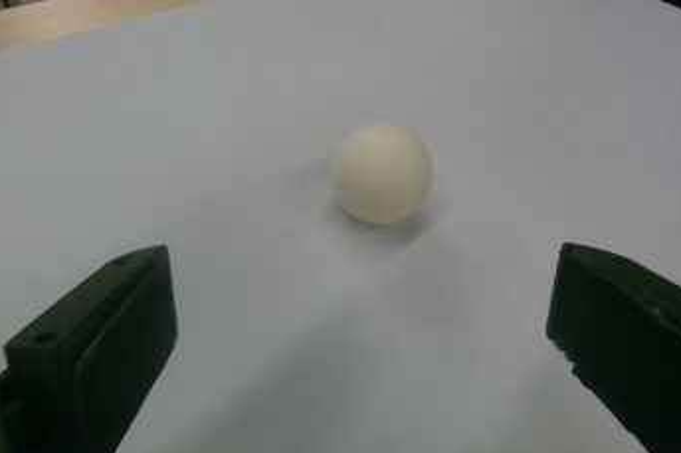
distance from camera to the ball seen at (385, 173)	6 inches
